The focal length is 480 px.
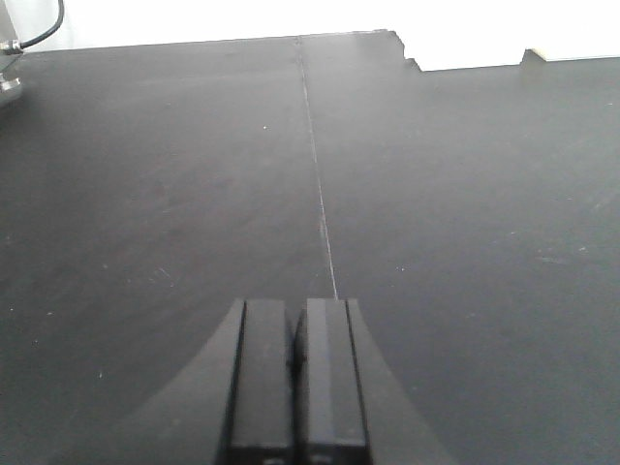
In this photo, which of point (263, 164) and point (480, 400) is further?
point (263, 164)

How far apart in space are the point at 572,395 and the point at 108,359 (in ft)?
0.811

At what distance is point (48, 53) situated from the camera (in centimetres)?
80.3

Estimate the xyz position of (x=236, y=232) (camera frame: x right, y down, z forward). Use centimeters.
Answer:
(-4.7, 1.7, 36.3)

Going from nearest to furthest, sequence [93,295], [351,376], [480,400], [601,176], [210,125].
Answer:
[351,376]
[480,400]
[93,295]
[601,176]
[210,125]

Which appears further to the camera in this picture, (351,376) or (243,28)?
(243,28)

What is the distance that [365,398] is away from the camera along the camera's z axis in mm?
79

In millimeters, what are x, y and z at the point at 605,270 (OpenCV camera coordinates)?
(195, 38, 307)

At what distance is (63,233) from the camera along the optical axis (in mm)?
378

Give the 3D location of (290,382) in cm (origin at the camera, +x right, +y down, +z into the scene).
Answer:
(-0.2, 3.0, 8.5)

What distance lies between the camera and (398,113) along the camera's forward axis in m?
0.517

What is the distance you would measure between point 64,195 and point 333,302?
38.7 centimetres

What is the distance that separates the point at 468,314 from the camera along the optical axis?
0.284m

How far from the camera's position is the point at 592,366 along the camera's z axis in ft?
0.827

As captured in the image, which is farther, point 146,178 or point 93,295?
point 146,178

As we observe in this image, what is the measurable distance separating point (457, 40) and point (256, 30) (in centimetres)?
34.2

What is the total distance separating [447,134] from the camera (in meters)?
0.467

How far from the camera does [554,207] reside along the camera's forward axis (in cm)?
36.4

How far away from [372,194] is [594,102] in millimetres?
297

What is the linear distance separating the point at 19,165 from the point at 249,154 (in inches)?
9.34

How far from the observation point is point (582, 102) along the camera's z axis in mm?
513

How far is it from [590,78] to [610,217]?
0.939ft

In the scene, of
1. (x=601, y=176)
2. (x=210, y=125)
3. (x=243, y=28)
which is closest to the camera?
(x=601, y=176)
